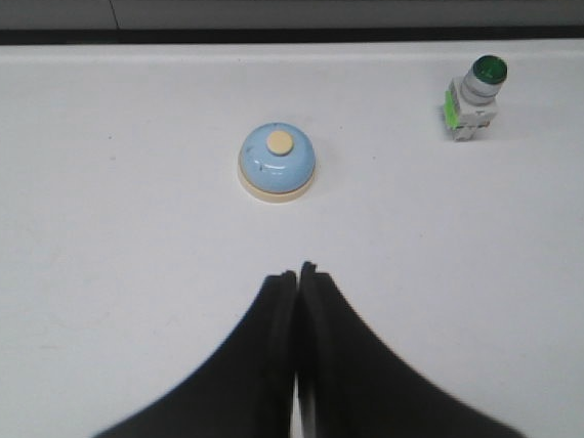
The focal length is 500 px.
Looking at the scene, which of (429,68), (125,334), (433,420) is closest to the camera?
(433,420)

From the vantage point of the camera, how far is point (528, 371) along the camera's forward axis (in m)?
0.361

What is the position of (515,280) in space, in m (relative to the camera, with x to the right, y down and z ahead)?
(0.171, 0.047, 0.387)

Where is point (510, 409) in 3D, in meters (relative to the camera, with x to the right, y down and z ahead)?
(0.149, 0.129, 0.351)

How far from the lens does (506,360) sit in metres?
0.363

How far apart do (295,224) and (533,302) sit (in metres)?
0.187

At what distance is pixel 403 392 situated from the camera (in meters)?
0.071

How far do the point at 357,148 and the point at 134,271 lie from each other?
20.2 cm

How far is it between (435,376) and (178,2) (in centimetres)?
35.2

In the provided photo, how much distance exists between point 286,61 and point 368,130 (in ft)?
0.329

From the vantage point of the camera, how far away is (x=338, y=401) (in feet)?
0.223

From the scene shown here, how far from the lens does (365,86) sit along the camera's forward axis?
1.472ft

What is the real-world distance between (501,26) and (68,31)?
401 millimetres

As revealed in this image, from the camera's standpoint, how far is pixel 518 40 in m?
0.484

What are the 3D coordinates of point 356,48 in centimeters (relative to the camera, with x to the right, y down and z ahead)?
(6.0, -16.0, 46.4)

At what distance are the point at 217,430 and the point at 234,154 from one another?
360 millimetres

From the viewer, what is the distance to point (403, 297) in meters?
0.375

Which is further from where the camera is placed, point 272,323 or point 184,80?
point 184,80

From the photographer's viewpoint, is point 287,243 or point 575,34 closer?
point 287,243

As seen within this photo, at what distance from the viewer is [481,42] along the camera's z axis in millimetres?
480

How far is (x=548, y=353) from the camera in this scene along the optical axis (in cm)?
36.7

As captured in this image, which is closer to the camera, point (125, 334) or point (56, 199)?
point (125, 334)

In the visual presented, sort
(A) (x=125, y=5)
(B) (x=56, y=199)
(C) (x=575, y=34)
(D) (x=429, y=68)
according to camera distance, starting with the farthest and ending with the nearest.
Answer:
1. (C) (x=575, y=34)
2. (D) (x=429, y=68)
3. (A) (x=125, y=5)
4. (B) (x=56, y=199)
